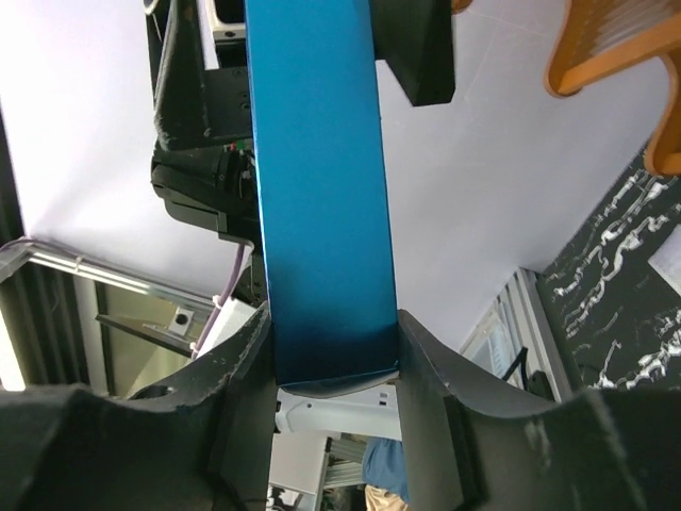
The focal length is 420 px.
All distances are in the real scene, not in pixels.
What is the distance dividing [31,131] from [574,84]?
80.6 cm

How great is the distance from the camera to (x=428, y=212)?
0.684 metres

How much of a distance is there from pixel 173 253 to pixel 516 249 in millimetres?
639

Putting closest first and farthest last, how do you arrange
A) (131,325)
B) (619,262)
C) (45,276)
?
(619,262) → (131,325) → (45,276)

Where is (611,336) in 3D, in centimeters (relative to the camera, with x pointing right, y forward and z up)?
(29.9, 46.3, -8.6)

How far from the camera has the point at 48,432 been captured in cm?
3.2

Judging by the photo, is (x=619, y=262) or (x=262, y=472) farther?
(x=619, y=262)

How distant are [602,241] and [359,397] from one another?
0.365m

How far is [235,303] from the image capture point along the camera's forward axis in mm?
356

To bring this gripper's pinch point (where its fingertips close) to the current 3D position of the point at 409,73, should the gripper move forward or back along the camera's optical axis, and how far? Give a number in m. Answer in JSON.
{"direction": "forward", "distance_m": 0.046}

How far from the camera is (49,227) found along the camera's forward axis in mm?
821

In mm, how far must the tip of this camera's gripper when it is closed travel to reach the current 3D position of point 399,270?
625

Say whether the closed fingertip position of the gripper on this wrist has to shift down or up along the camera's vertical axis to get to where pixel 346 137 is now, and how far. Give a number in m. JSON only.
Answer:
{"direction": "up", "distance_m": 0.056}

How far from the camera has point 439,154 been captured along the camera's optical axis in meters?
0.623

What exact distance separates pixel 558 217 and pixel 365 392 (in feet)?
1.376

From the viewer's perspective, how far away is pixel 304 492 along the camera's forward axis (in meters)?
2.282

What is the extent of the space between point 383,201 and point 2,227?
146.0cm

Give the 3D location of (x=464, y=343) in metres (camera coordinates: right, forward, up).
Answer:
(0.245, 0.853, -0.171)

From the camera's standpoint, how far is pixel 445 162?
2.063ft

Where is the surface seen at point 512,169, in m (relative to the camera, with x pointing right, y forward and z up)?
(0.251, 0.622, 0.135)

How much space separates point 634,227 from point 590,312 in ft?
0.370

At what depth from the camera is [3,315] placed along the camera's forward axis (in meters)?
2.534

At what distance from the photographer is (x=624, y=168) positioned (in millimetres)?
532

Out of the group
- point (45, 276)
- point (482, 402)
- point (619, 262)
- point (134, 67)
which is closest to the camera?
point (482, 402)

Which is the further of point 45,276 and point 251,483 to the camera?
point 45,276

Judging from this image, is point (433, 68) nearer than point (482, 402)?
No

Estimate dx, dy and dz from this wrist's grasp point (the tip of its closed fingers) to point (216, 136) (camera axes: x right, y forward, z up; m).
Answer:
(-0.055, 0.035, 0.074)
